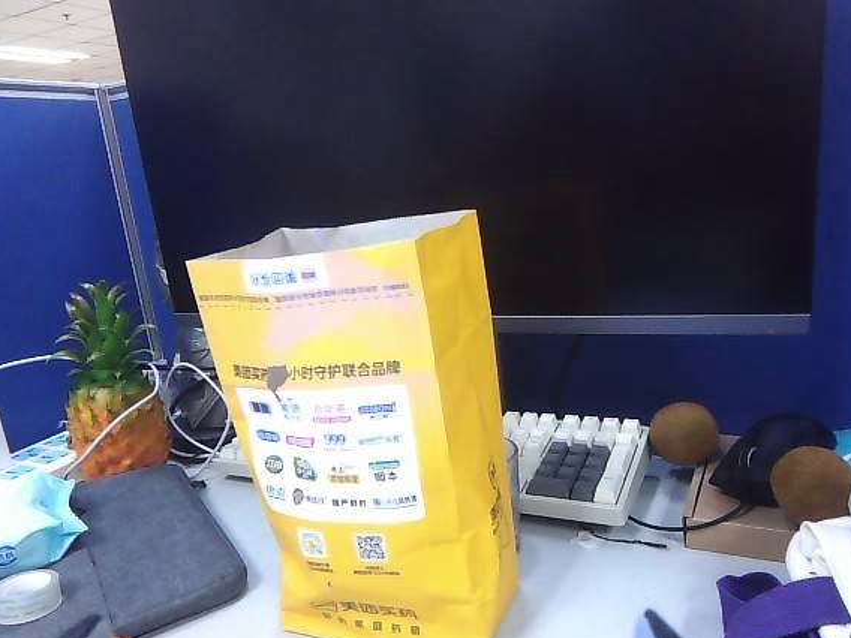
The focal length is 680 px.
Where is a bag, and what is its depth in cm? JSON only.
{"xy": [349, 333], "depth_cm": 37.5}
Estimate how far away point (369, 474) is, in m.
0.401
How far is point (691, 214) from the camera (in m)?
0.510
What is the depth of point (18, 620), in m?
0.491
